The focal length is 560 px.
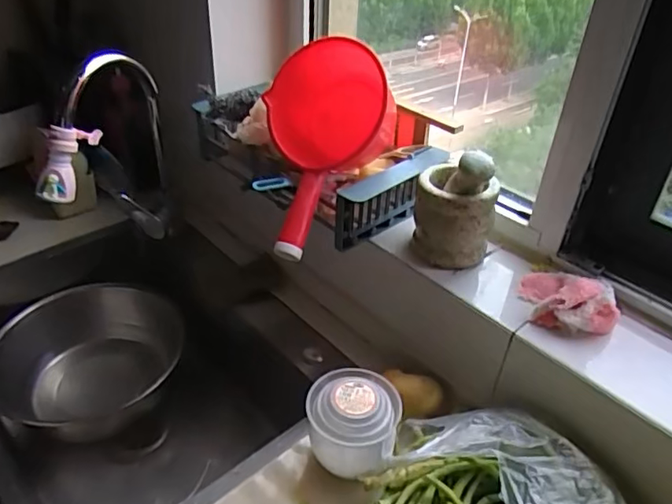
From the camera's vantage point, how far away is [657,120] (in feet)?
2.13

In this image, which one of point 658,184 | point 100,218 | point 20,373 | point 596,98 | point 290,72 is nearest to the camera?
point 596,98

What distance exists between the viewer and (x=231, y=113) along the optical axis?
87.2 centimetres

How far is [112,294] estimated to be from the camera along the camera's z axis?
1.05m

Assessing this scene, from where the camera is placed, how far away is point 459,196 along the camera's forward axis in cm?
67.6

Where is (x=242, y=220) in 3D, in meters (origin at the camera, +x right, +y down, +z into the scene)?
(-0.160, -0.053, 0.961)

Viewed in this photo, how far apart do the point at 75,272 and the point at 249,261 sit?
30.8 cm

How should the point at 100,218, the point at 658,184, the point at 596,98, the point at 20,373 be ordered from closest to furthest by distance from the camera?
the point at 596,98, the point at 658,184, the point at 20,373, the point at 100,218

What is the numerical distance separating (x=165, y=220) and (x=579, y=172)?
0.67 metres

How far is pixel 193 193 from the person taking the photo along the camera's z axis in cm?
103.5

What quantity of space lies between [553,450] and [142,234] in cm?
74.3

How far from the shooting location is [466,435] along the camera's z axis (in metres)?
0.56

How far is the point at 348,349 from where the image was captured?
86.6 cm

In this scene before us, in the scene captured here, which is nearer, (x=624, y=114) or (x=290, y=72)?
(x=624, y=114)

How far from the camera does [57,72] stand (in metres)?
1.13

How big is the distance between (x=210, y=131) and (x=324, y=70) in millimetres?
234

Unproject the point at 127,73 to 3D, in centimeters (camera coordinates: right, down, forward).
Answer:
(-38.7, -33.1, 103.8)

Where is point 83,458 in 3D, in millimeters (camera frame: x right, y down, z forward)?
(-403, 329, 891)

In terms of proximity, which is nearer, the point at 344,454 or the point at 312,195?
the point at 344,454

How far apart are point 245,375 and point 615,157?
0.67 m

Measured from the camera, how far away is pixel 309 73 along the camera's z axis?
2.556 ft

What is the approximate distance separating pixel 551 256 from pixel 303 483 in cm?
43.2

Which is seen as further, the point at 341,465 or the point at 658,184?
the point at 658,184
